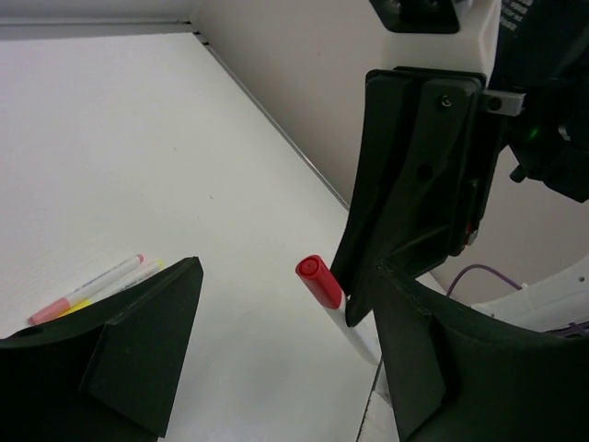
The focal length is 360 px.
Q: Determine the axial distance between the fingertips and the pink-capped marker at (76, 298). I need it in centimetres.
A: 8.8
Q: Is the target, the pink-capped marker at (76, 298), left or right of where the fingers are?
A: left
